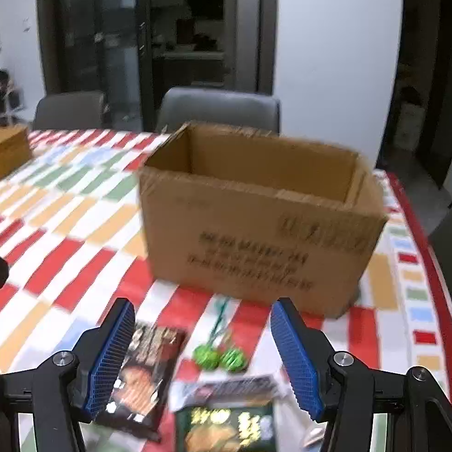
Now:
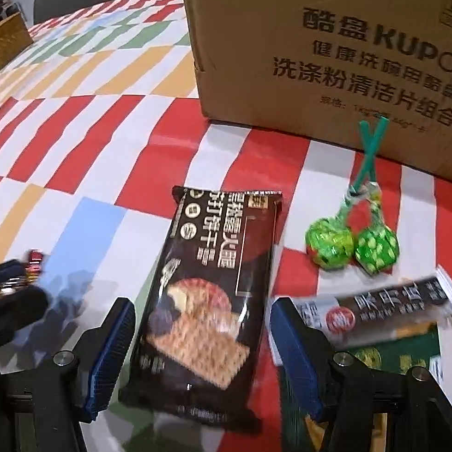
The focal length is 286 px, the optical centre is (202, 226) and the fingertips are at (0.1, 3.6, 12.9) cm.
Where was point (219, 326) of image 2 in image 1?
[144, 389]
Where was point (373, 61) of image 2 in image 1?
[239, 258]
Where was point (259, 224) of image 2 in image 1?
[168, 346]
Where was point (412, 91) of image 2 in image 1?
[266, 271]
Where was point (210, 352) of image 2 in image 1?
[138, 401]
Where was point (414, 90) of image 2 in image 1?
[267, 271]
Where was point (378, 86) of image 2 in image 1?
[245, 270]
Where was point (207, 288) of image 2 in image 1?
[140, 372]
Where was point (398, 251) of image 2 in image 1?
[250, 360]
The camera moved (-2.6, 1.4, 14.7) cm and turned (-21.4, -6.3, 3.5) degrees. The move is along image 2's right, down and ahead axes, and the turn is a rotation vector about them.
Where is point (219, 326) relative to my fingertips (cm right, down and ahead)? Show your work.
Match in image 1: (144, 389)
Lens distortion: too large to triangulate
Depth by eye: about 11.6 cm
Right of the camera = (x - centre x) * depth / focal length = (219 - 202) * 11.6 / 286 = 0.7 cm
Down from the camera = (y - centre y) * depth / focal length = (326 - 226) * 11.6 / 286 = 4.1 cm
Offset = (right, down, depth) - fingertips = (0.7, 4.1, 11.6) - (0.1, 3.6, 12.9) = (0.6, 0.5, -1.3) cm
Between the fingers? yes
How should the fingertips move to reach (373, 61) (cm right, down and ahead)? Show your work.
Match in image 1: (239, 258)
Lens distortion: too large to triangulate
Depth by eye: about 11.2 cm
Right of the camera: about 9.0 cm
Down from the camera: about -8.7 cm
Offset = (right, down, depth) - fingertips = (9.0, -8.7, 11.2) - (0.1, 3.6, 12.9) = (8.9, -12.3, -1.7) cm
Between the fingers? no
